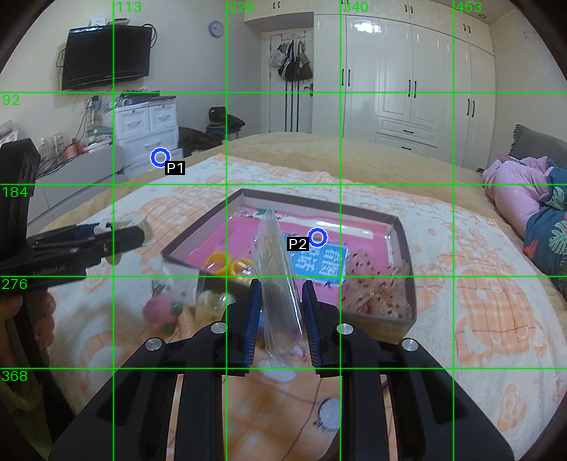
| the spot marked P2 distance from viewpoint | 34.8 centimetres |
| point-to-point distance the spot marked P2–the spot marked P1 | 151.4 centimetres |
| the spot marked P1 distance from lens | 137.3 centimetres |
